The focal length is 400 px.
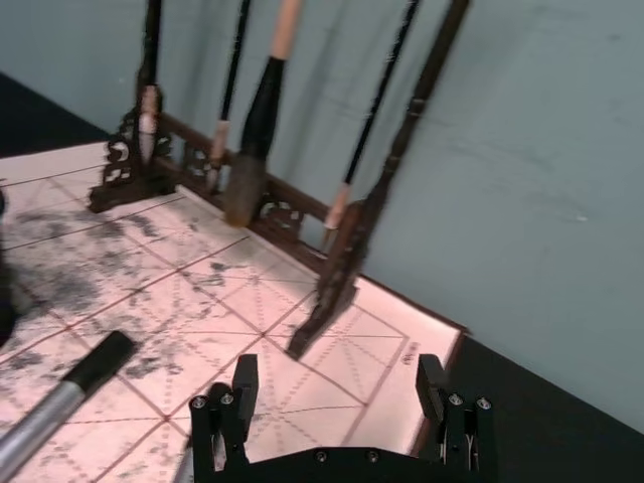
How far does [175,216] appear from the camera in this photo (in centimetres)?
42.5

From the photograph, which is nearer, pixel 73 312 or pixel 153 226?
pixel 73 312

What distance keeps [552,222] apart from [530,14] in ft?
0.555

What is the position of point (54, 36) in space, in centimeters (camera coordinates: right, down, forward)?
(-36.3, -28.1, 53.7)

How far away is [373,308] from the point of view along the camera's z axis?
15.55 inches

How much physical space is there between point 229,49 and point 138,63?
0.145 meters

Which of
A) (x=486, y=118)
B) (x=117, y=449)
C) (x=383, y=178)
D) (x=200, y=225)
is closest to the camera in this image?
(x=117, y=449)

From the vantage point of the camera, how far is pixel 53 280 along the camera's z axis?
30.5 centimetres

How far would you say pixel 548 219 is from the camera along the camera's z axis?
1.129ft

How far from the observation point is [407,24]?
228 mm

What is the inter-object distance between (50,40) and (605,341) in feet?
2.471

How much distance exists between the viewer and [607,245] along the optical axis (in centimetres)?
33.0

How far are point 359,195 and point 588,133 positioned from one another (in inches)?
8.10

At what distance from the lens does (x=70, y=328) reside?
27.6cm

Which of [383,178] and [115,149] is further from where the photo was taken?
[115,149]

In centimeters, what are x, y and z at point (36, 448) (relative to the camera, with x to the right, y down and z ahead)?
(-15.4, 11.2, 21.3)

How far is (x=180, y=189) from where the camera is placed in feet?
1.557

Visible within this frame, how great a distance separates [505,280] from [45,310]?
1.267ft

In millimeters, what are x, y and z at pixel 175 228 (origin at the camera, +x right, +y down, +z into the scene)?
(-149, -13, 408)

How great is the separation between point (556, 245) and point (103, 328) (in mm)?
376

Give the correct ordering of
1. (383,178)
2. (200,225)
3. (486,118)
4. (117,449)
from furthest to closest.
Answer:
(200,225), (486,118), (383,178), (117,449)

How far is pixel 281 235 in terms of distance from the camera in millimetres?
343

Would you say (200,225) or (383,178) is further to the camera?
(200,225)
